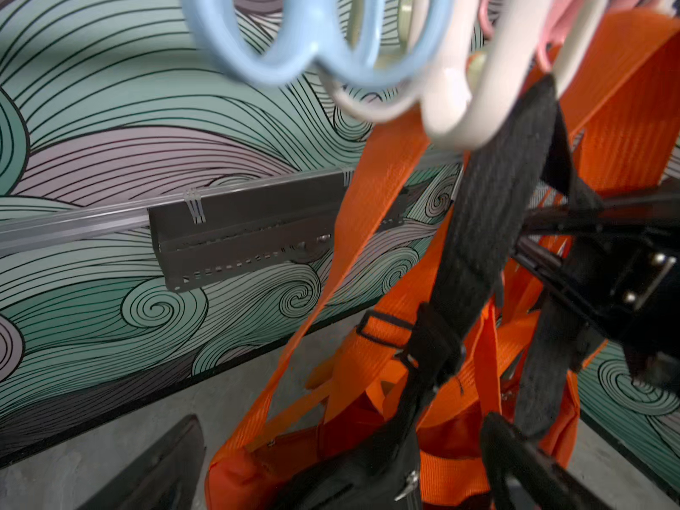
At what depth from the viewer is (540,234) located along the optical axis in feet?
0.528

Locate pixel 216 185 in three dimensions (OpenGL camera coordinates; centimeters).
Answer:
(-20.6, 10.8, -48.0)

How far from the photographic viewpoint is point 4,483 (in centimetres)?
47.5

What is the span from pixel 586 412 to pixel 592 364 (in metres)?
0.125

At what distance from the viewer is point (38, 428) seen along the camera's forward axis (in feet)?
1.744

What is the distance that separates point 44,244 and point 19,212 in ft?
0.159

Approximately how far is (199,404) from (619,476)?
825mm

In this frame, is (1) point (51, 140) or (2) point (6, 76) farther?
(1) point (51, 140)

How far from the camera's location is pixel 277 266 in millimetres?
643

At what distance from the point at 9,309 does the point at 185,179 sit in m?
0.312

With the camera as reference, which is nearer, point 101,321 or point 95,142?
point 95,142

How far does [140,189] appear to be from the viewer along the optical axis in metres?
0.432

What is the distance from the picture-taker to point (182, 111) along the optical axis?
16.21 inches

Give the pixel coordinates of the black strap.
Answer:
[499, 189]

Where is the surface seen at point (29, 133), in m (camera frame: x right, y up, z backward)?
(-0.371, 0.136, -0.344)

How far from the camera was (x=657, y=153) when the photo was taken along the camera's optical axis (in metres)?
0.155

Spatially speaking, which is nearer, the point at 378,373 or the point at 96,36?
the point at 378,373

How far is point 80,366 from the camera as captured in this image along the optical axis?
520mm
